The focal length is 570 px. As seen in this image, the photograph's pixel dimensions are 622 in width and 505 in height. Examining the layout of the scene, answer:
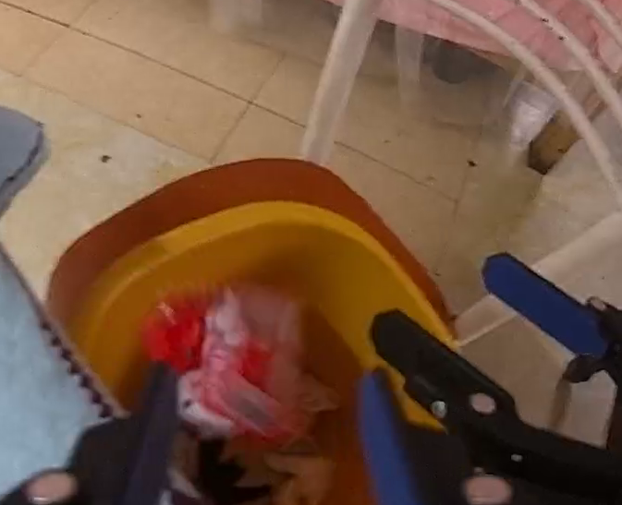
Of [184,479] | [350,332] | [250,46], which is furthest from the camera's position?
[250,46]

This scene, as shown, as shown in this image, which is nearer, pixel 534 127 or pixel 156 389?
pixel 156 389

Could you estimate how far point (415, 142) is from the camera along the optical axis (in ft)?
4.127

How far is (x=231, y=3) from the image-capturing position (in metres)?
1.188

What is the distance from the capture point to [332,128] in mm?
622

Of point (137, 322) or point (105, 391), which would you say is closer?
point (105, 391)

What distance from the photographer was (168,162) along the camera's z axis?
1.104 m

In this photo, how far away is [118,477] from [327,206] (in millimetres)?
566

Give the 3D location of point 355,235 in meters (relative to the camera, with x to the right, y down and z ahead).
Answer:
(0.028, -0.011, 0.362)

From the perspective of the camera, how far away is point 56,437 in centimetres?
17.2

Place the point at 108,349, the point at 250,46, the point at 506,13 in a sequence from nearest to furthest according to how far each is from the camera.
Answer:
the point at 108,349, the point at 506,13, the point at 250,46

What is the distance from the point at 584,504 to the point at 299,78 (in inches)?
48.79

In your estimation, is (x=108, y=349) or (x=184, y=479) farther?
(x=108, y=349)

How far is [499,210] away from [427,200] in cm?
18.1

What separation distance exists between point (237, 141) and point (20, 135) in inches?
30.81

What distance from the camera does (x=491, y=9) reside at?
987 millimetres

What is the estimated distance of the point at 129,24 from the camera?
1.240 meters

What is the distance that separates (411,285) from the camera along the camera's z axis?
35.4 cm

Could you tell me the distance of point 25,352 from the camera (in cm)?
18.2

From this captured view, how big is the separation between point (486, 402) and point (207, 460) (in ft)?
1.199

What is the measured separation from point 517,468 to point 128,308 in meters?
0.258

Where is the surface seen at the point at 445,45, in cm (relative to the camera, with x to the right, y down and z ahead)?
(30.5, -46.1, 119.7)

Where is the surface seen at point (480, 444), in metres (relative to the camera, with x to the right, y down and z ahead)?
(0.045, 0.051, 0.141)
